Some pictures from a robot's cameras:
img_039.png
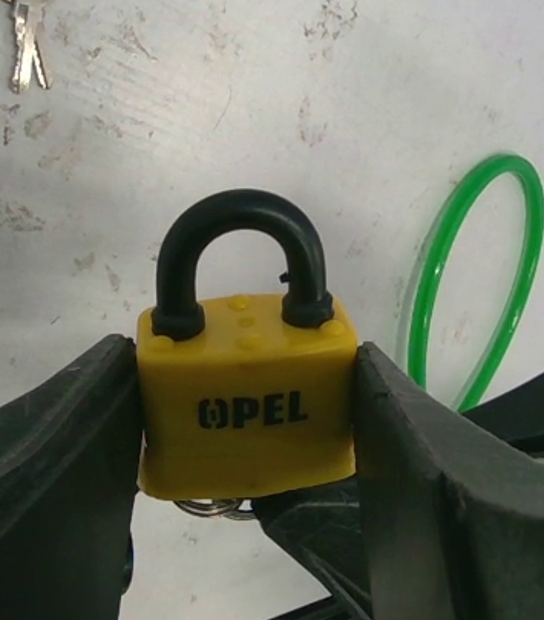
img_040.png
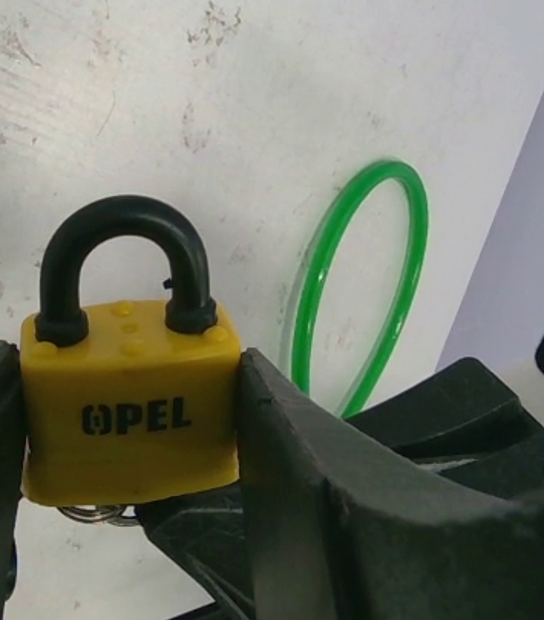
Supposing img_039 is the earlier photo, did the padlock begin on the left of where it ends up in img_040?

no

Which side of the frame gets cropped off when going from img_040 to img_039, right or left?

right

